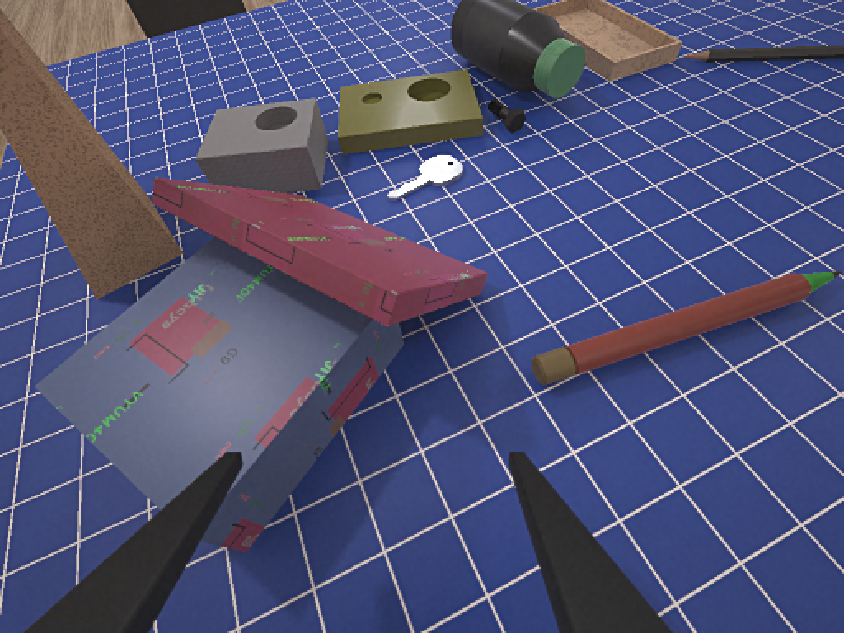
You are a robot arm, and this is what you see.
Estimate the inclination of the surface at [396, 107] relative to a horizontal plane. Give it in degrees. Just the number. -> 0
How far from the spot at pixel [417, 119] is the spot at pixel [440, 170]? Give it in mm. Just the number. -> 44
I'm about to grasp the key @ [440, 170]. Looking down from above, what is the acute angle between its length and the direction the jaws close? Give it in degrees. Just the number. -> 35
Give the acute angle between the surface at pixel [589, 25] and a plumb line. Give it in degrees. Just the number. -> 90
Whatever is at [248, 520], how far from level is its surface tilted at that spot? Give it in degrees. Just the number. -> 90
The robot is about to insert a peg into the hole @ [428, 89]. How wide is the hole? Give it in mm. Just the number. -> 30
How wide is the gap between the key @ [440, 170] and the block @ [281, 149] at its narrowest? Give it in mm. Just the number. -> 44
